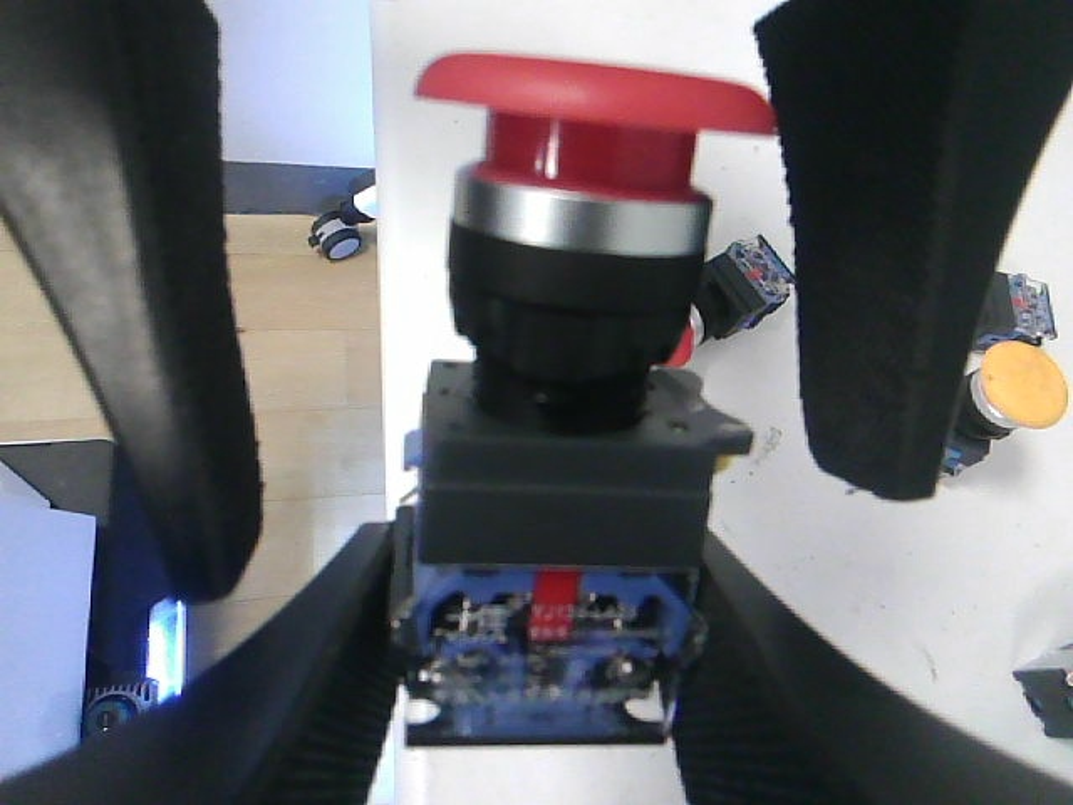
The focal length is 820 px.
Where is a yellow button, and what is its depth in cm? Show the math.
Position in the image: (1023, 381)
Edge pixels: (990, 350), (1059, 418)
Size in the image = √((1059 − 990)² + (418 − 350)²) = 97 px
True size ≈ 4.1 cm
Distance from the camera = focal length × true size ÷ size in the image = 820 × 4.1 ÷ 97 = 34.7 cm
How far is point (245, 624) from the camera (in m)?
0.938
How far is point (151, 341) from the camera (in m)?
0.073
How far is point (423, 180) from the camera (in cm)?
40.9
